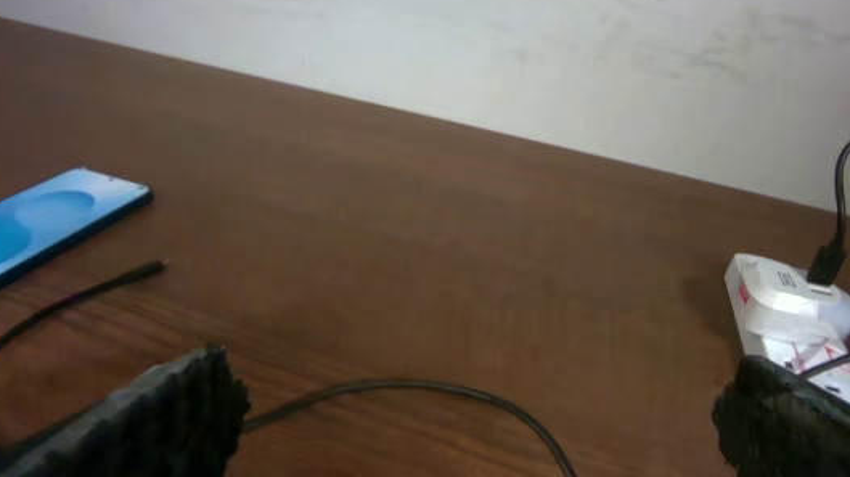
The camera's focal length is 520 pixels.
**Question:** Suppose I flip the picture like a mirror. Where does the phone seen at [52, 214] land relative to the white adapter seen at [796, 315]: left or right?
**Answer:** right

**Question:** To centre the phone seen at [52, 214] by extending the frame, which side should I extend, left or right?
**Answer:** left

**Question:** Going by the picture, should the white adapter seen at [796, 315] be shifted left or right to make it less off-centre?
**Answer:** left

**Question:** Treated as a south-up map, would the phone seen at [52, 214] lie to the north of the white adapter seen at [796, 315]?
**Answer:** no

